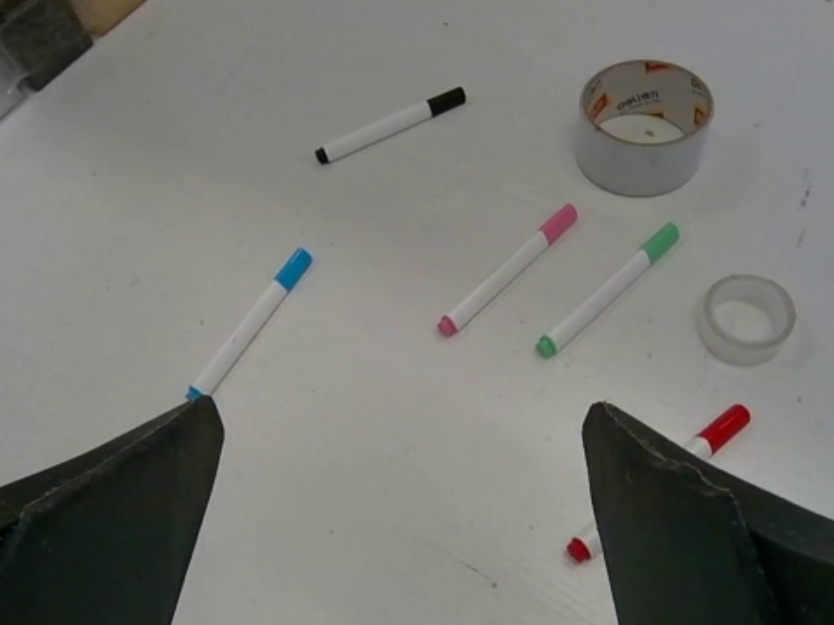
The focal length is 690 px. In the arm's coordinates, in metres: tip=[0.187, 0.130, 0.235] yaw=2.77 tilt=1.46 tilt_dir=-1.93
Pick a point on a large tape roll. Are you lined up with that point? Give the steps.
Large tape roll: pixel (648, 124)
Spot straight below the gripper: (475, 616)
Offset right in the picture: about 0.136 m
Offset up in the picture: about 0.327 m
Picture right, in the arm's axes = (cos(yaw), sin(yaw)) = (cos(2.77), sin(2.77)) = (-0.932, 0.363)
Picture up, in the arm's axes = (-sin(yaw), cos(yaw)) = (-0.363, -0.932)
Move = offset right * picture right + offset up * picture up = 0.136 * (-0.932, 0.363) + 0.327 * (-0.363, -0.932) = (-0.245, -0.255) m
Target = tip + move = (0.187, 0.130) + (-0.245, -0.255) = (-0.058, -0.125) m
Length of the move = sqrt((-0.245)^2 + (-0.255)^2) = 0.354 m
Lined up (within 0.02 m)? 0.354 >= 0.02, so no
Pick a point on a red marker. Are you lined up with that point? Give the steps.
Red marker: pixel (723, 428)
Spot straight below the gripper: (475, 616)
Offset right in the picture: about 0.134 m
Offset up in the picture: about 0.088 m
Picture right, in the arm's axes = (cos(yaw), sin(yaw)) = (cos(2.77), sin(2.77)) = (-0.932, 0.363)
Picture up, in the arm's axes = (-sin(yaw), cos(yaw)) = (-0.363, -0.932)
Move = offset right * picture right + offset up * picture up = 0.134 * (-0.932, 0.363) + 0.088 * (-0.363, -0.932) = (-0.157, -0.033) m
Target = tip + move = (0.187, 0.130) + (-0.157, -0.033) = (0.030, 0.097) m
Length of the move = sqrt((-0.157)^2 + (-0.033)^2) = 0.160 m
Lined up (within 0.02 m)? 0.160 >= 0.02, so no
